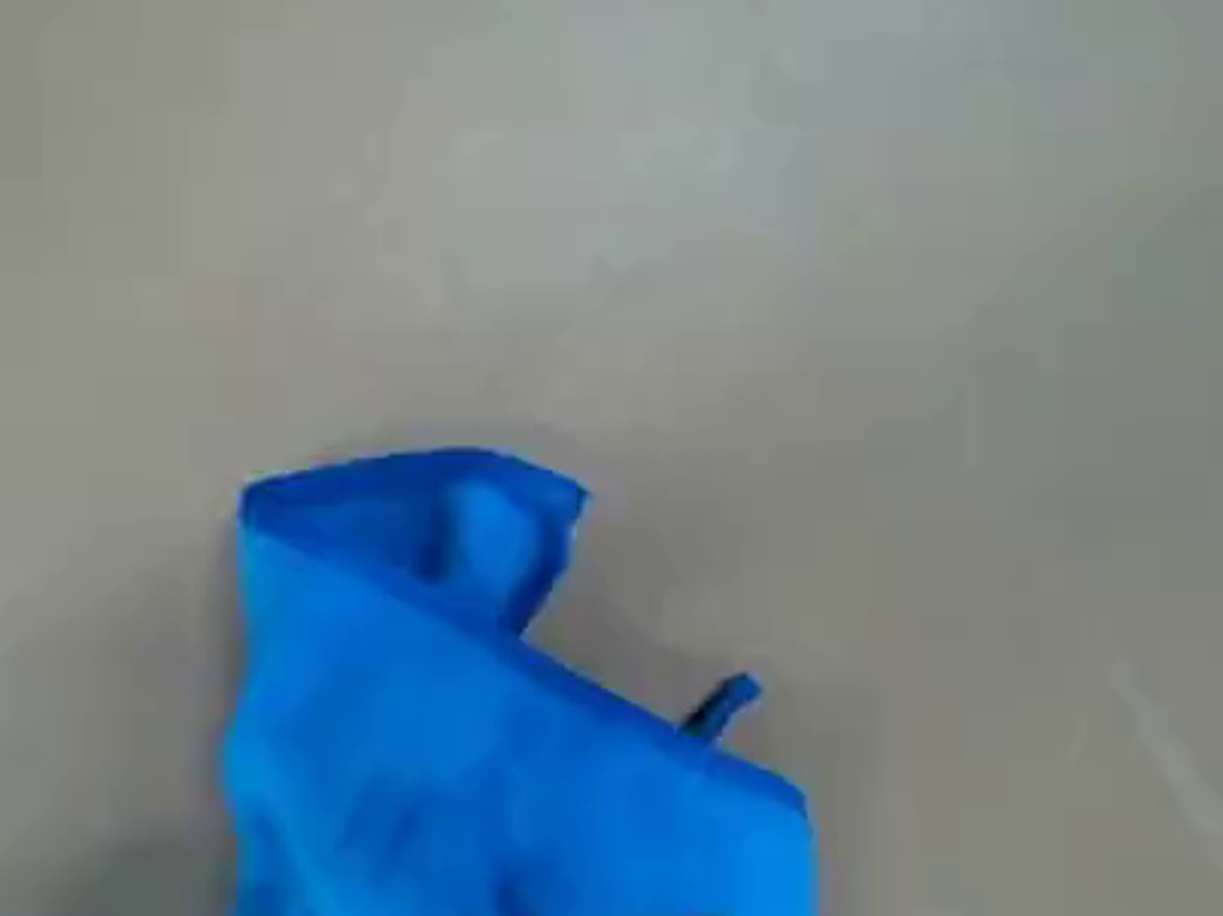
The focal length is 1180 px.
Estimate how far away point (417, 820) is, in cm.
22.8
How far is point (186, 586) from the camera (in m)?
0.26
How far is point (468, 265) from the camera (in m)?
0.25
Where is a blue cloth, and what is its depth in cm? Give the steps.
Position in the image: (462, 817)
Opposite edges: (241, 873), (811, 873)
Span in the image = 811 − 241 = 570 px
Physical span ≈ 11.6 cm
Depth = focal length × physical span / span in the image = 1180 × 11.6 / 570 = 24.0 cm
